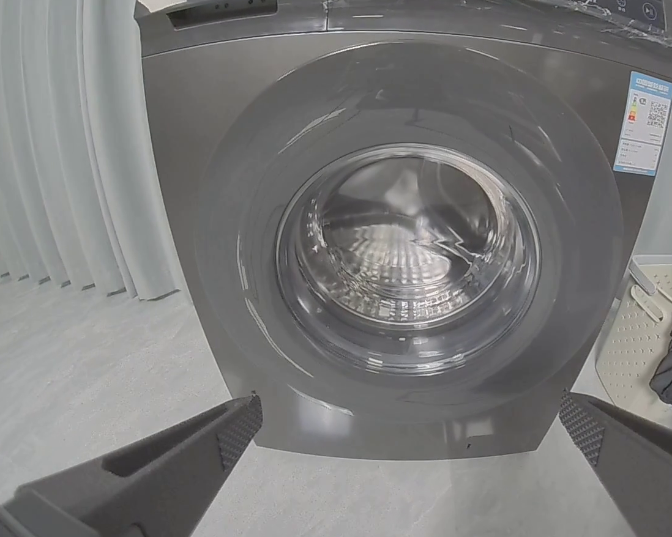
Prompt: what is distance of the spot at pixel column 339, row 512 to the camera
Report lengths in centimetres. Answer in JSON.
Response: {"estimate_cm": 53.1}

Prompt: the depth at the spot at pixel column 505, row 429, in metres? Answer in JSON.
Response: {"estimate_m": 0.500}

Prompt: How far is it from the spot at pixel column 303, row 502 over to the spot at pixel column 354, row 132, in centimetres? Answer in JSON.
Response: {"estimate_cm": 64.6}

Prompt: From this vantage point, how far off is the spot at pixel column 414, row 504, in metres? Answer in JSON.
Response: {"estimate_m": 0.522}

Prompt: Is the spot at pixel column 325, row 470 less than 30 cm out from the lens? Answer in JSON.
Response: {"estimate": false}

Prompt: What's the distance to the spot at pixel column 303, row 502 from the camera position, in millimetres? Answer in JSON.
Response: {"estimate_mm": 553}

